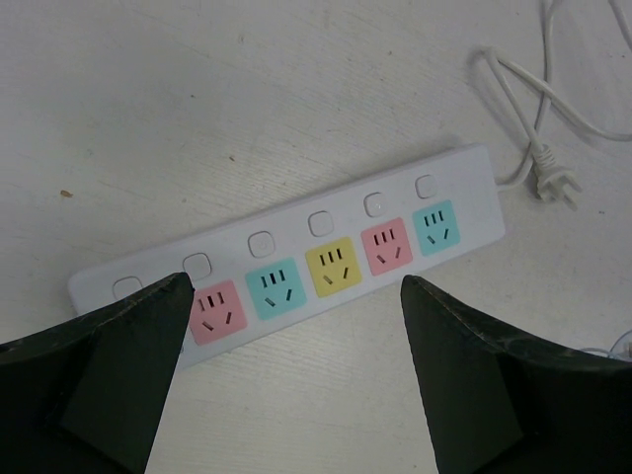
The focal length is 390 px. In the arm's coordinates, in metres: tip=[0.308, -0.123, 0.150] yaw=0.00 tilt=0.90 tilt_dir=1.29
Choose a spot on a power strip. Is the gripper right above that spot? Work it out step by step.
Power strip: pixel (273, 269)
Going straight down, the gripper lands at: (248, 261)
Offset right in the image ≈ 0.016 m
Offset up in the image ≈ -0.005 m
Image right, in the arm's axes = (cos(yaw), sin(yaw)) = (cos(0.00), sin(0.00)) = (1.000, 0.000)
Image up, in the arm's axes = (-sin(yaw), cos(yaw)) = (0.000, 1.000)
Move = offset right * image right + offset up * image up = 0.016 * (1.000, 0.000) + (-0.005) * (0.000, 1.000) = (0.016, -0.005) m
New position = tip + move = (0.308, -0.123) + (0.016, -0.005) = (0.324, -0.128) m
Length of the move = sqrt(0.016^2 + (-0.005)^2) = 0.017 m
Lined up (within 0.02 m)? 0.017 < 0.02, so yes
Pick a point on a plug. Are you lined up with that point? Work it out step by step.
Plug: pixel (556, 178)
Going straight down, the gripper lands at: (248, 261)
Offset right in the image ≈ 0.258 m
Offset up in the image ≈ 0.063 m
Image right, in the arm's axes = (cos(yaw), sin(yaw)) = (cos(0.00), sin(0.00)) = (1.000, 0.000)
Image up, in the arm's axes = (-sin(yaw), cos(yaw)) = (0.000, 1.000)
Move = offset right * image right + offset up * image up = 0.258 * (1.000, 0.000) + 0.063 * (0.000, 1.000) = (0.258, 0.063) m
New position = tip + move = (0.308, -0.123) + (0.258, 0.063) = (0.566, -0.060) m
Length of the move = sqrt(0.258^2 + 0.063^2) = 0.266 m
Lined up (within 0.02 m)? 0.266 >= 0.02, so no
